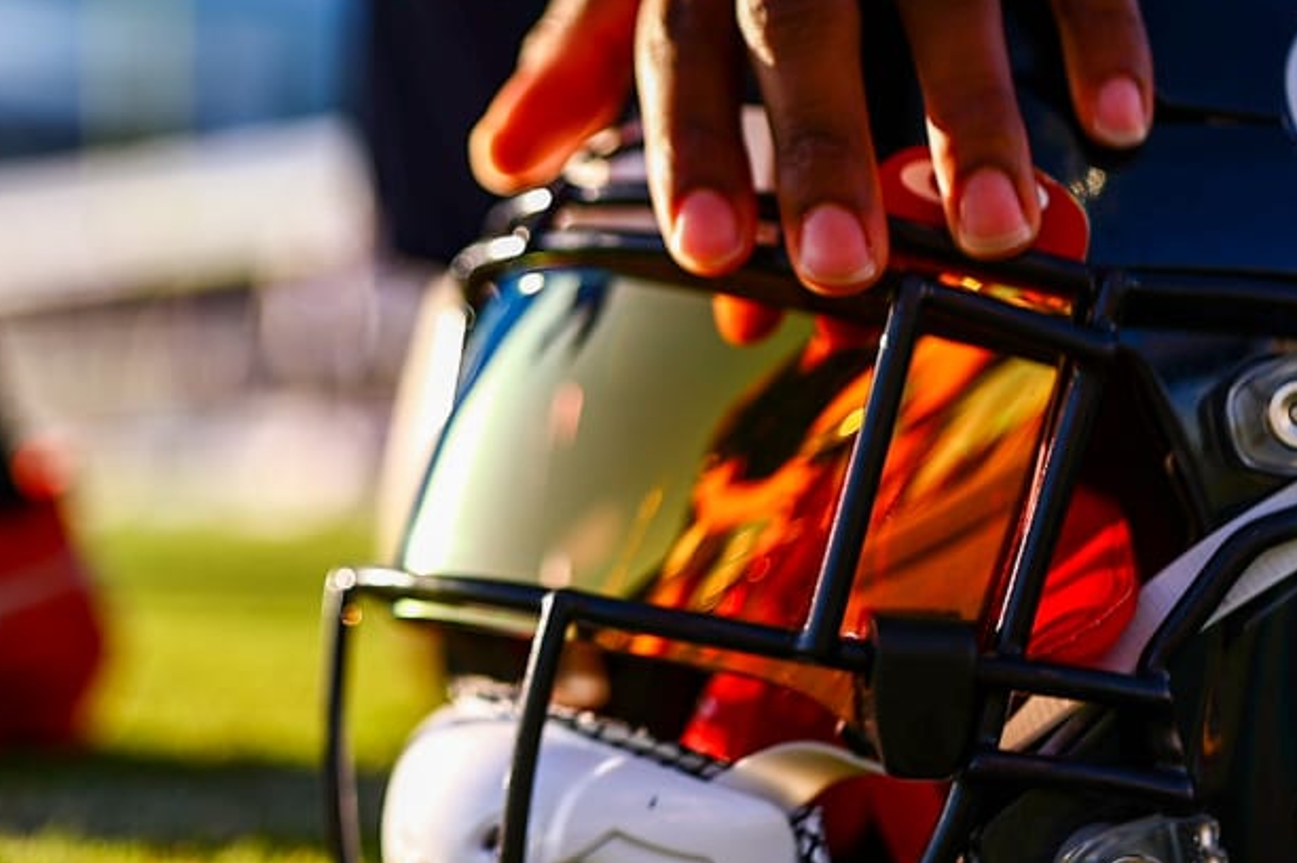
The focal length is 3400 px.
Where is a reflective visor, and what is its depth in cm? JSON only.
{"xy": [716, 451], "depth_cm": 71.9}
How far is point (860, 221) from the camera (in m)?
0.682
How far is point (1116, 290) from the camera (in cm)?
69.0
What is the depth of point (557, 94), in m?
0.762
